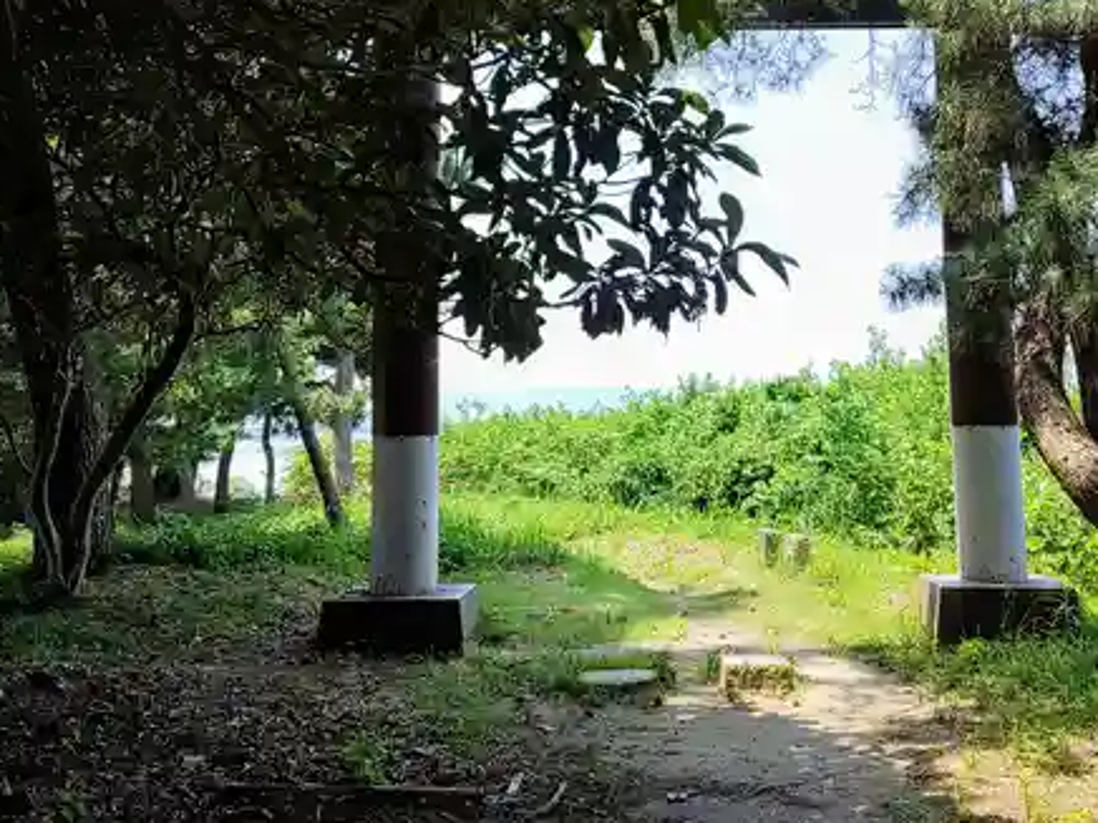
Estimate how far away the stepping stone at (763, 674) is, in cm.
498.8
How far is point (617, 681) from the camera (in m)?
5.043
